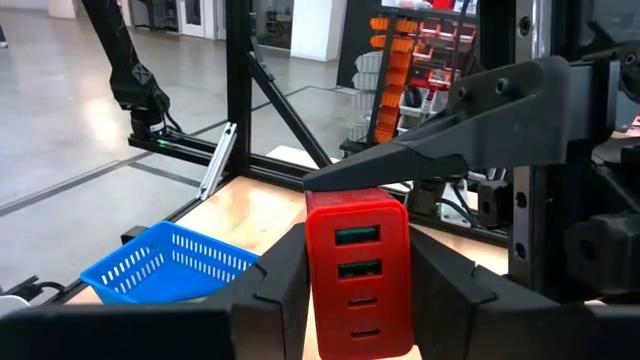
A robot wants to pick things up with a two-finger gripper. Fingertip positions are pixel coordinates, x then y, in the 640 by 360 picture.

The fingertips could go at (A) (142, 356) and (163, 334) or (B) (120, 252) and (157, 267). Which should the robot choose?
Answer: B

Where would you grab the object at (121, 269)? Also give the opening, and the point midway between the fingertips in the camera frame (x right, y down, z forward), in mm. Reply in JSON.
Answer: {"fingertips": [[85, 330], [133, 292]], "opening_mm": 53, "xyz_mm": [-211, 130, 321]}

